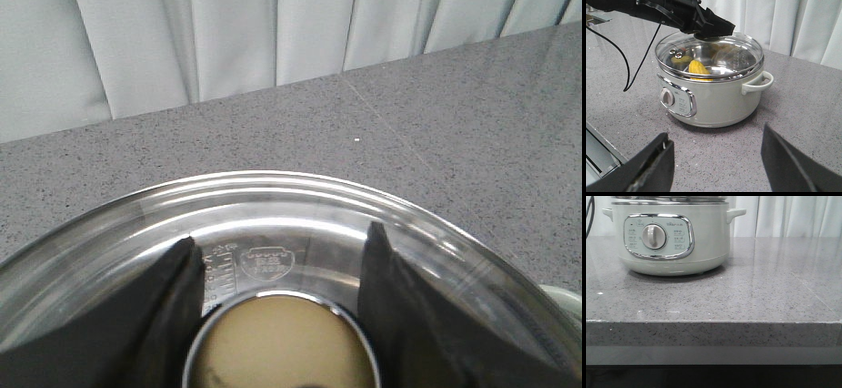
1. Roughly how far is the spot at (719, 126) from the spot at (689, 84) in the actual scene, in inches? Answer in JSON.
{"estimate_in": 4.8}
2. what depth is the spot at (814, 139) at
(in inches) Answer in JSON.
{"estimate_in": 16.4}
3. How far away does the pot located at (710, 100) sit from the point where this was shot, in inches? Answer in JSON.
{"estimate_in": 14.6}
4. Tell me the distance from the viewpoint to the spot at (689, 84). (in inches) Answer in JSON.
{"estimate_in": 14.1}
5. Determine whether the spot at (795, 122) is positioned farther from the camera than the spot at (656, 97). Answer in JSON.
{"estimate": false}
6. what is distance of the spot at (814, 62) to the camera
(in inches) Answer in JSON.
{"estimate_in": 27.7}
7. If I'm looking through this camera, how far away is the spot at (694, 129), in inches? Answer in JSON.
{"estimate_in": 17.3}
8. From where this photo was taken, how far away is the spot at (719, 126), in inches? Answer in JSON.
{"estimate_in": 16.5}
